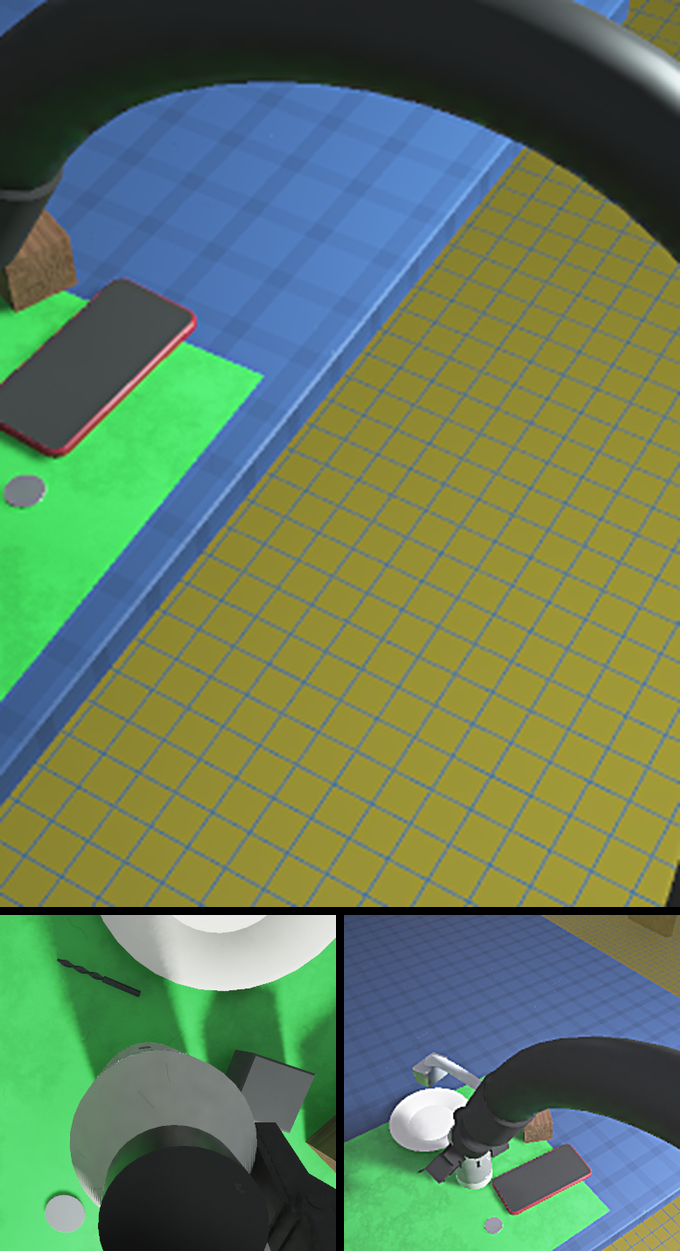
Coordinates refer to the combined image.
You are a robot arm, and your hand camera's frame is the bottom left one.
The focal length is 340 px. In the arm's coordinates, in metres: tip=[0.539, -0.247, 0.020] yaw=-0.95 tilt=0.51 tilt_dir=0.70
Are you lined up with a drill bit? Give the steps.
Drill bit: pixel (100, 977)
Where the gripper would land: (116, 1143)
Gap right in the picture ~ -0.014 m
Gap up in the picture ~ 0.069 m
Picture right, in the arm's axes = (cos(yaw), sin(yaw)) = (cos(-0.95), sin(-0.95)) = (0.582, -0.813)
Picture up, in the arm's axes = (-sin(yaw), cos(yaw)) = (0.813, 0.582)
Move = gap right * picture right + gap up * picture up = -0.014 * (0.582, -0.813) + 0.069 * (0.813, 0.582) = (0.048, 0.052) m
New position = tip + move = (0.539, -0.247) + (0.048, 0.052) = (0.587, -0.195) m
Distance to move = sqrt(0.048**2 + 0.052**2) = 0.071 m
Lined up (within 0.02 m)? 0.071 >= 0.02, so no
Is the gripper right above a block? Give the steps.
Block: pixel (269, 1087)
Where the gripper would land: (116, 1143)
Gap right in the picture ~ 0.073 m
Gap up in the picture ~ 0.012 m
Picture right, in the arm's axes = (cos(yaw), sin(yaw)) = (cos(-0.95), sin(-0.95)) = (0.582, -0.813)
Picture up, in the arm's axes = (-sin(yaw), cos(yaw)) = (0.813, 0.582)
Move = gap right * picture right + gap up * picture up = 0.073 * (0.582, -0.813) + 0.012 * (0.813, 0.582) = (0.052, -0.052) m
New position = tip + move = (0.539, -0.247) + (0.052, -0.052) = (0.591, -0.299) m
Distance to move = sqrt(0.052**2 + (-0.052)**2) = 0.074 m
Lined up (within 0.02 m)? 0.074 >= 0.02, so no
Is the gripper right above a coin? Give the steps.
Coin: pixel (65, 1213)
Where the gripper would land: (116, 1143)
Gap right in the picture ~ -0.035 m
Gap up in the picture ~ -0.075 m
Picture right, in the arm's axes = (cos(yaw), sin(yaw)) = (cos(-0.95), sin(-0.95)) = (0.582, -0.813)
Picture up, in the arm's axes = (-sin(yaw), cos(yaw)) = (0.813, 0.582)
Move = gap right * picture right + gap up * picture up = -0.035 * (0.582, -0.813) + (-0.075) * (0.813, 0.582) = (-0.081, -0.015) m
New position = tip + move = (0.539, -0.247) + (-0.081, -0.015) = (0.458, -0.262) m
Distance to move = sqrt((-0.081)**2 + (-0.015)**2) = 0.082 m
Lined up (within 0.02 m)? 0.082 >= 0.02, so no
